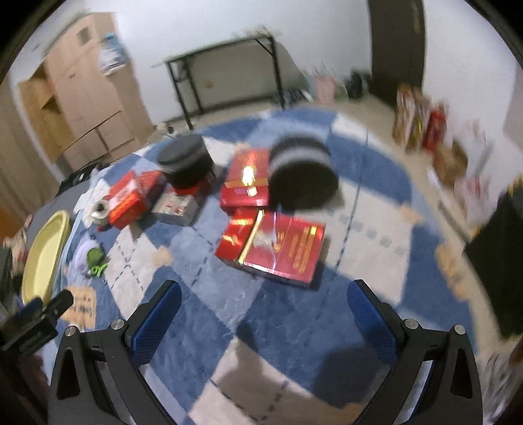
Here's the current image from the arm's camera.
The span of the dark woolly roll at (304, 176) from edge to edge is 2.9 inches.
The camera is separated from the flat red box at (284, 251) by 7.8 inches.
The camera is separated from the dark woolly roll at (304, 176) by 8.7 inches.
